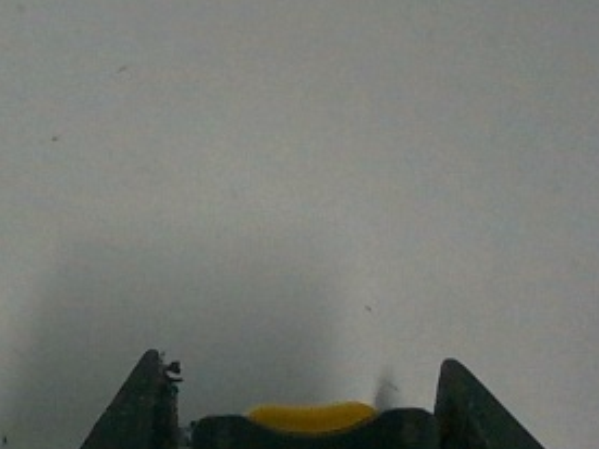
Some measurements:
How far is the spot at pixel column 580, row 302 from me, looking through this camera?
about 0.133 metres
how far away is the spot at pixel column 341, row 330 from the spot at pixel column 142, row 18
about 0.056 metres
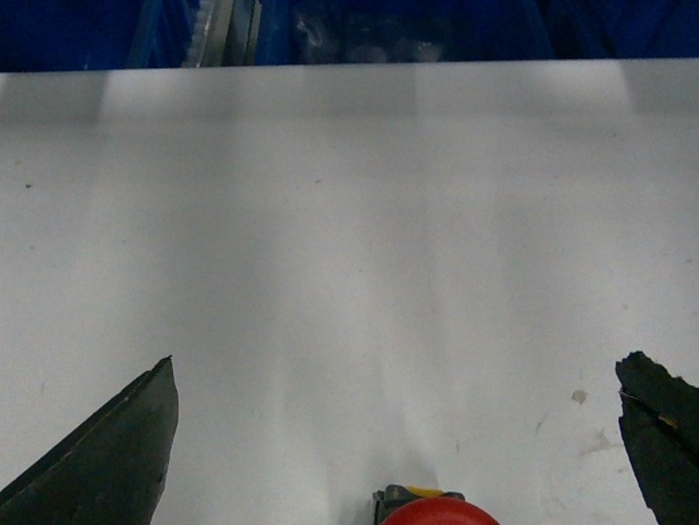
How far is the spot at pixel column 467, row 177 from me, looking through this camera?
about 0.245 metres
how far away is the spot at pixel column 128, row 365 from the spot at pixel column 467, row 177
about 0.163 metres
